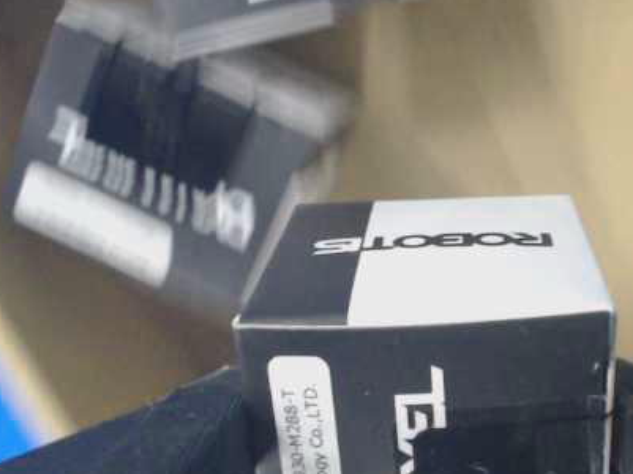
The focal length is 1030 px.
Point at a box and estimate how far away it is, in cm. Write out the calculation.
Position in the image: (425, 343)
Edges: (254, 436), (608, 436)
Apparent size = 608 - 254 = 354 px
True size ≈ 4.3 cm
Distance = focal length × true size / apparent size = 1030 × 4.3 / 354 = 12.5 cm
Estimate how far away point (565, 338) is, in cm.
11.9
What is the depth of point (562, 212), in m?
0.151
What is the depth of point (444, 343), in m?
0.119
